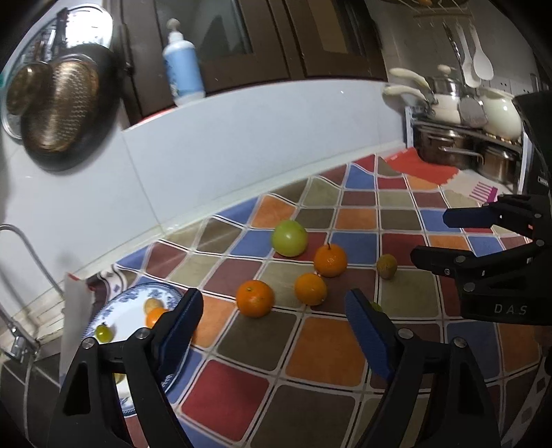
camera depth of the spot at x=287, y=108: 14 inches
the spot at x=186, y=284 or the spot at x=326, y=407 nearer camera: The spot at x=326, y=407
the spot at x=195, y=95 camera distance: 12 inches
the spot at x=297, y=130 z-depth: 16 inches
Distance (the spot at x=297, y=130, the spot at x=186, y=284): 14 inches
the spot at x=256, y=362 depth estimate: 7 inches
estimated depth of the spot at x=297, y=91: 14 inches
